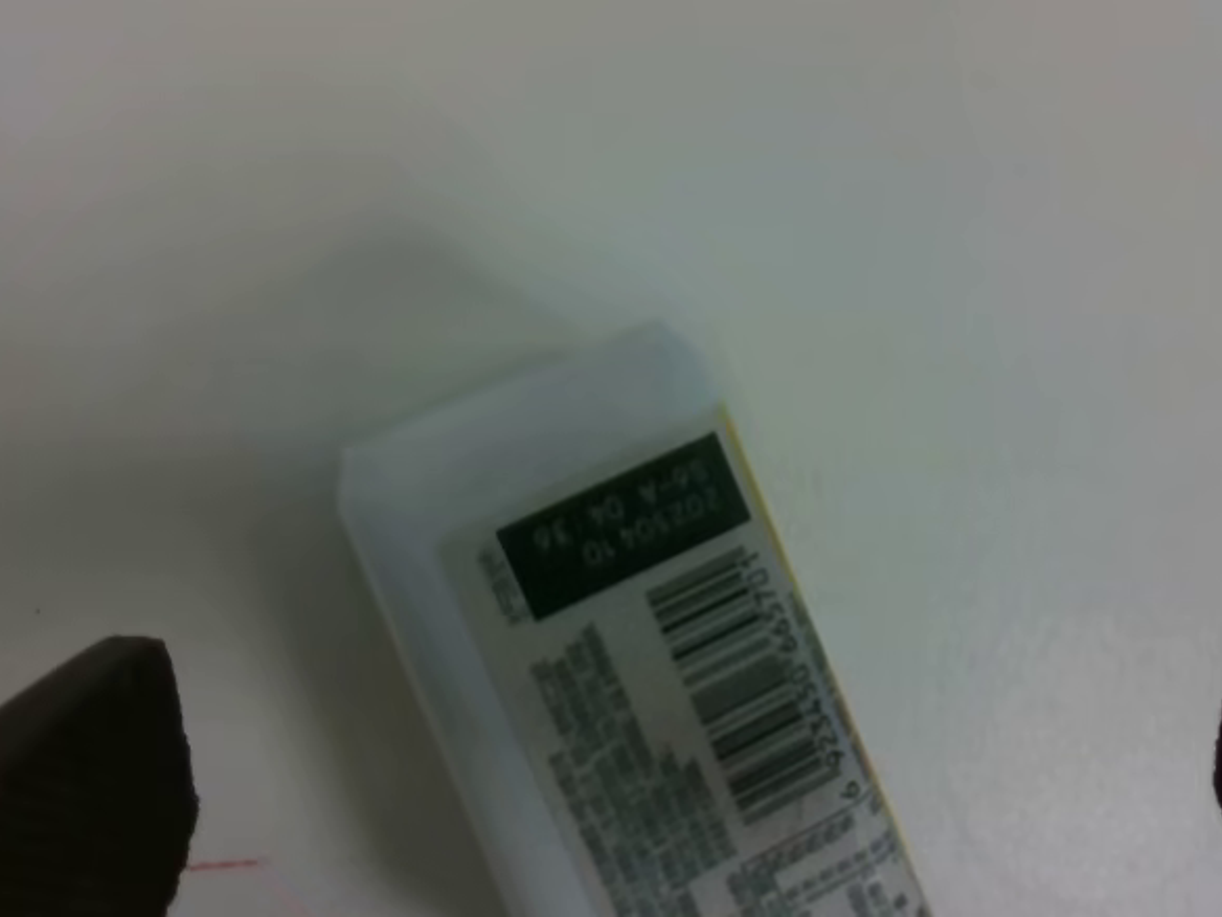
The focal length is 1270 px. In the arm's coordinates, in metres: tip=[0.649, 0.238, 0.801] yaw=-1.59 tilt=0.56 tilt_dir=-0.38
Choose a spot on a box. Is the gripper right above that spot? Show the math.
Box: pixel (637, 706)
Where the gripper would land: (688, 705)
Offset right in the picture ≈ -0.005 m
Offset up in the picture ≈ 0.001 m
Picture right, in the arm's axes = (cos(yaw), sin(yaw)) = (cos(-1.59), sin(-1.59)) = (-0.019, -1.000)
Picture up, in the arm's axes = (-sin(yaw), cos(yaw)) = (1.000, -0.019)
Move = offset right × picture right + offset up × picture up = -0.005 × (-0.019, -1.000) + 0.001 × (1.000, -0.019) = (0.001, 0.005) m
Goal = tip + move = (0.649, 0.238) + (0.001, 0.005) = (0.650, 0.243) m
Length of the move = √(0.001² + 0.005²) = 0.005 m
Lined up (within 0.02 m)? 0.005 < 0.02, so yes
